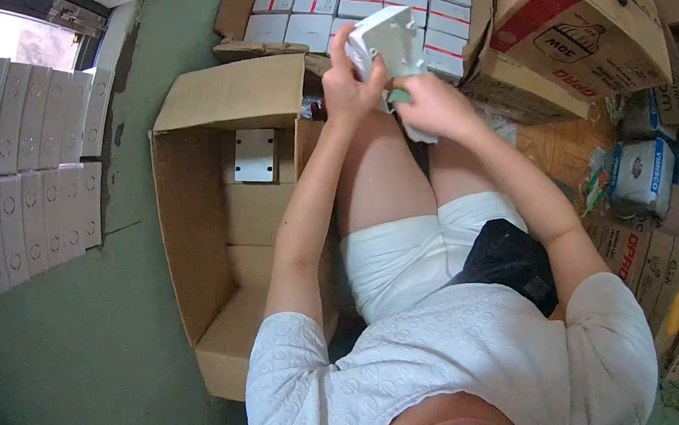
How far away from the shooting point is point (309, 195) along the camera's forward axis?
37.5cm

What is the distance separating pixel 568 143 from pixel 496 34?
80.5 centimetres

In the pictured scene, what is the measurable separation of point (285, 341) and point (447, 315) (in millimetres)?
168

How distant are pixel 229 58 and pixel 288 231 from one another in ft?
1.43

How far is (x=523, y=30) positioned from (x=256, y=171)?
0.74 meters

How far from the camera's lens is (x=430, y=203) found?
1.657 feet

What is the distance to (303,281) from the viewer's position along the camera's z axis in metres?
0.36

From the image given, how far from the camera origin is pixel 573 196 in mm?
950

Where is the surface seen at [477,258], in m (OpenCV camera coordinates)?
(0.201, 0.067, 0.364)

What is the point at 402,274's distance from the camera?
0.43m

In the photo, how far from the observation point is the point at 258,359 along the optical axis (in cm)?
24.8

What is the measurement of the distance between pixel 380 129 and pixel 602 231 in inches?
55.43

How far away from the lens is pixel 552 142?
90.0cm

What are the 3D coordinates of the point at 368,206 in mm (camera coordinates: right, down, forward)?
(50, -11, 466)

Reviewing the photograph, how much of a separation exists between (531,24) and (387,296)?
65.3 cm

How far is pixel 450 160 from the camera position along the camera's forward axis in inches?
19.41

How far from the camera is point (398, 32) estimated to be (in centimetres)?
35.8

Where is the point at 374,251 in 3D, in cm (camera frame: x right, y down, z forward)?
(5.9, 6.7, 46.6)
